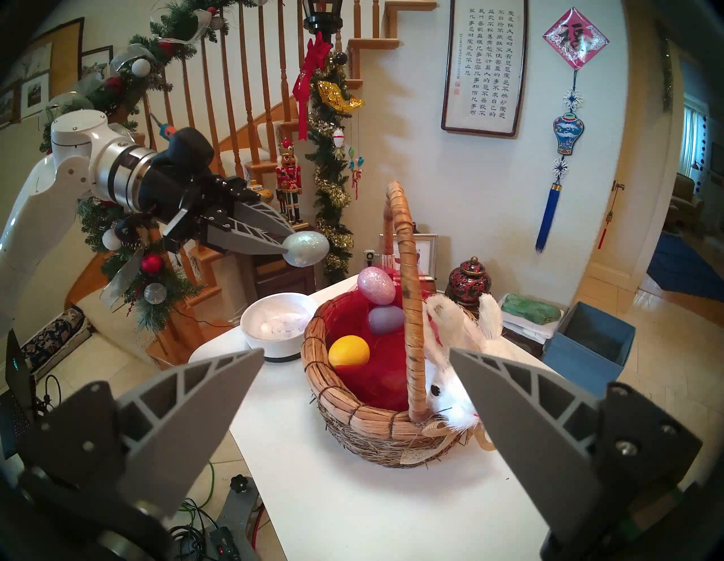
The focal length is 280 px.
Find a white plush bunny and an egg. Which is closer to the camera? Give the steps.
White plush bunny: at (448, 400), depth ≈ 20.6 cm
Egg: at (348, 351), depth ≈ 28.5 cm
Compare the depths: 20.6 < 28.5
Closer to the camera: white plush bunny
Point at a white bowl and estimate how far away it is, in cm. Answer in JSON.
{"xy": [275, 322], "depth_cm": 51.8}
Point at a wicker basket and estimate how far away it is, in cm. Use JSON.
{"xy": [393, 439], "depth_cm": 22.8}
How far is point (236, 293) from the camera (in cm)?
150.5
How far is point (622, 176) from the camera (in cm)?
118.5
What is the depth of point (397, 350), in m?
0.318
